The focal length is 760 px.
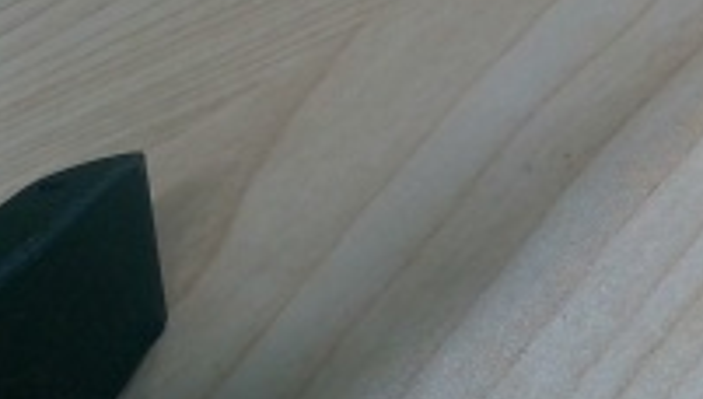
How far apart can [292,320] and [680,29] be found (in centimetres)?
11.0

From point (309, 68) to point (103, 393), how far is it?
0.10m

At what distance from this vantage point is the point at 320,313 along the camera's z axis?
0.481ft

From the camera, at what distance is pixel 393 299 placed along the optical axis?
0.480 feet

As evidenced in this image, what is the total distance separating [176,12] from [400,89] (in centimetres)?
6.0

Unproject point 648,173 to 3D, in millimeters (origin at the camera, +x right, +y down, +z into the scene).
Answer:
(62, -5, 151)

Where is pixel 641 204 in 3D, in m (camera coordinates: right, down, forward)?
(0.059, 0.001, 0.148)

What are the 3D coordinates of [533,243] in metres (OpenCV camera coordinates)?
(0.036, 0.009, 0.148)

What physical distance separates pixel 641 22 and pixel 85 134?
128mm

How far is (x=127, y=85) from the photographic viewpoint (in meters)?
0.18

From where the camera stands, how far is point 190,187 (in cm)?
16.4

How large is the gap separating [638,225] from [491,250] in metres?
0.03

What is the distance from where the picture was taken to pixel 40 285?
3.26 inches

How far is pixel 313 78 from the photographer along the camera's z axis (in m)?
0.17

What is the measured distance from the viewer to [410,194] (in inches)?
6.14

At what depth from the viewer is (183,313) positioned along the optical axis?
15.0 centimetres

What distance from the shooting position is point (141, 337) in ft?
0.38

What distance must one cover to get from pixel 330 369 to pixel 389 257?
2.4 centimetres

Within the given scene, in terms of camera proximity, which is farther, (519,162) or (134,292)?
(519,162)

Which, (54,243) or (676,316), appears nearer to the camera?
(54,243)
